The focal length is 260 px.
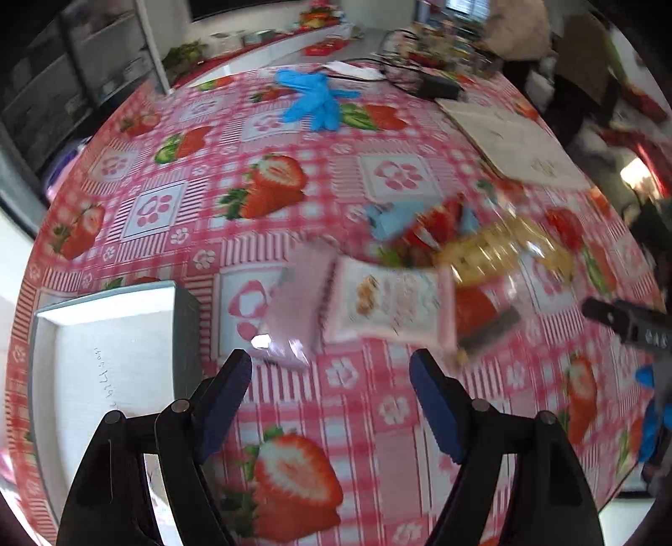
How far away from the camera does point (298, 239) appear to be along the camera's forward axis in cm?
19.4

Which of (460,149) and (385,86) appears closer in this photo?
(460,149)

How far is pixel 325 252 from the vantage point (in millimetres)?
173

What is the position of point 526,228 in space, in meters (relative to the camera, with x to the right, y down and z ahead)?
(0.179, -0.054, 0.182)

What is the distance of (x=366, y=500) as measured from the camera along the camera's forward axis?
119mm

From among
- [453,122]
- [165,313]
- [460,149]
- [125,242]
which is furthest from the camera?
[453,122]

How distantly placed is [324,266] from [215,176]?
0.544 feet

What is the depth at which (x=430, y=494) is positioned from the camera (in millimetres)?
118

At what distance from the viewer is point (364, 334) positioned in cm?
15.5

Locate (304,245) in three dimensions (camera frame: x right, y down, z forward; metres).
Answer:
(-0.018, -0.029, 0.175)

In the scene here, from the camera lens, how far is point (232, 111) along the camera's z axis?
29.7 centimetres

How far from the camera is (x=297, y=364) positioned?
0.155m

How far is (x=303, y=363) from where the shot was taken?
155 mm

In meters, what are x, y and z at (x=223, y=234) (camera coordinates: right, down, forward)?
(-0.089, -0.044, 0.197)

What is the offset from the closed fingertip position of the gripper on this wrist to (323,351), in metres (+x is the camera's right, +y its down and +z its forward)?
(-0.005, 0.006, 0.029)

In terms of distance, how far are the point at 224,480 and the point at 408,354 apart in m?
0.149

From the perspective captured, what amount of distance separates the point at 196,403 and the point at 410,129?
0.334 metres

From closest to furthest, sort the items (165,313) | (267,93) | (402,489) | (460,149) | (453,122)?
1. (402,489)
2. (165,313)
3. (460,149)
4. (453,122)
5. (267,93)

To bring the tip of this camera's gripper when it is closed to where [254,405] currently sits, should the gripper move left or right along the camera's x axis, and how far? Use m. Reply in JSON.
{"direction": "left", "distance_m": 0.048}

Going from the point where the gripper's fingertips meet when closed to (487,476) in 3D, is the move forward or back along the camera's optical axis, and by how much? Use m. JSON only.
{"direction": "back", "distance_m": 0.089}

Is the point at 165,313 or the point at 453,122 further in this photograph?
the point at 453,122

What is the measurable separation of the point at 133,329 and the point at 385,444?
0.199 m

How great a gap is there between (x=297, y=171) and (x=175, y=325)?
17.4cm

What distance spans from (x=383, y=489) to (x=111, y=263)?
29.9cm

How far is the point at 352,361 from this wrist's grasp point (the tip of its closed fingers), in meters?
0.032

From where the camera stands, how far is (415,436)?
136mm

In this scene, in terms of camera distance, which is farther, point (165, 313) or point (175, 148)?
point (175, 148)
